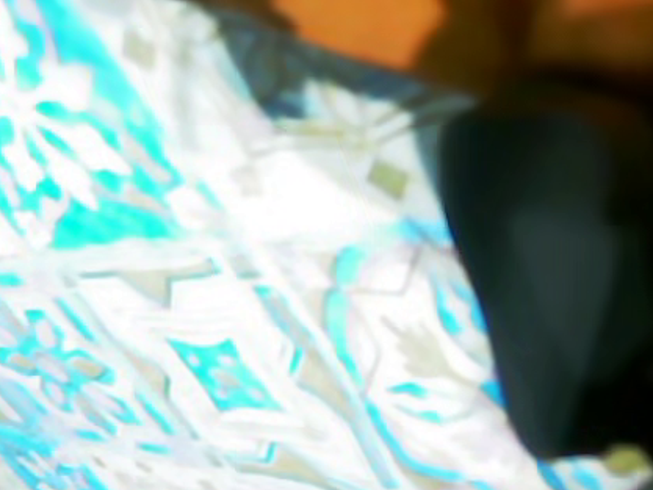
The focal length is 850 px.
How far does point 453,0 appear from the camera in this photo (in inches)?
4.54

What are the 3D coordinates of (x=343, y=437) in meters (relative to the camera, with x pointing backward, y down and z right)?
(-0.216, 0.048, 0.004)

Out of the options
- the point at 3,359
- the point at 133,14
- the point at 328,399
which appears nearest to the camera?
the point at 133,14

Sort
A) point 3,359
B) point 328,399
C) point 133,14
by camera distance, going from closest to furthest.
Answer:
point 133,14 → point 328,399 → point 3,359

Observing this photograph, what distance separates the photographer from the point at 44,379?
0.304 m

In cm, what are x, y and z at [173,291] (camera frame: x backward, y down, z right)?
(-21.3, 1.2, -3.9)

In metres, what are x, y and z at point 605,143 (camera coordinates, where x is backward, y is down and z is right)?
(-0.079, -0.009, 0.025)

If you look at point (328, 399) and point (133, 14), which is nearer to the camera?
point (133, 14)

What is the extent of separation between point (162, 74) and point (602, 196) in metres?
0.102

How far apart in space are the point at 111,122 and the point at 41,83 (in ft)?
0.067

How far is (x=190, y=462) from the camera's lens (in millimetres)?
282

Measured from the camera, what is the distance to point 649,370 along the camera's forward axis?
0.081m

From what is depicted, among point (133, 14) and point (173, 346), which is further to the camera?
point (173, 346)

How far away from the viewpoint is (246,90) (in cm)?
15.0

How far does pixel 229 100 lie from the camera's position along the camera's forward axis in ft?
0.507

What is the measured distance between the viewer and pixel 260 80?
0.481 ft

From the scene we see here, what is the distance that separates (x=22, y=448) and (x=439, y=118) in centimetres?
30.8

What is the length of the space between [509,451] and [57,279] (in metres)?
0.135

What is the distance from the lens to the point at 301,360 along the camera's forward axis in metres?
0.204

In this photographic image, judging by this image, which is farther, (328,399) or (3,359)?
(3,359)

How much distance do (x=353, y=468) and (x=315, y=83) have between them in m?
0.119

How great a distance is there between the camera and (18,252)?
24.6 cm
